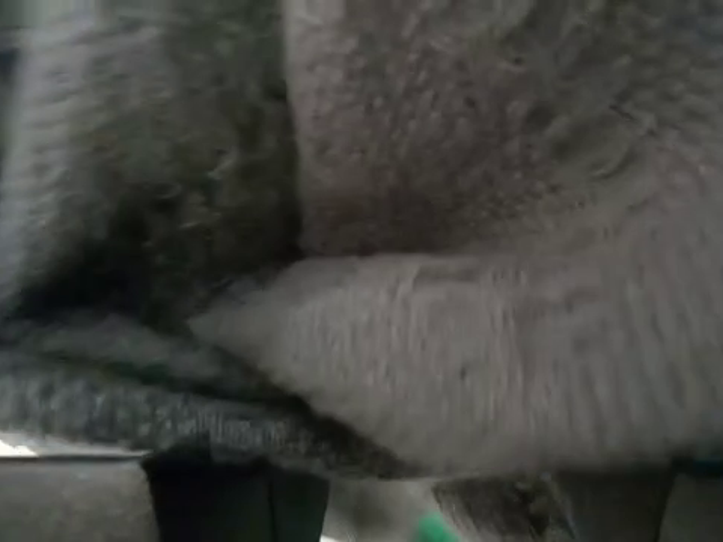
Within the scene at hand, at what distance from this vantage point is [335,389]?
7.2 centimetres

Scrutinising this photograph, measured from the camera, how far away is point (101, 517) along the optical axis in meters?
0.04

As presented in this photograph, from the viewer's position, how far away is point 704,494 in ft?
0.17

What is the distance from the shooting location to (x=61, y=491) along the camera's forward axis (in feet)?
0.12

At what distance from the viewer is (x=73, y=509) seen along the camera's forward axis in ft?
0.12

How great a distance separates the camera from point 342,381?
0.235 feet

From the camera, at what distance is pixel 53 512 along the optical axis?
37 mm

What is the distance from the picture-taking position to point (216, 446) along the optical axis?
6.1 cm

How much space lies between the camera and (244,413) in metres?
0.07
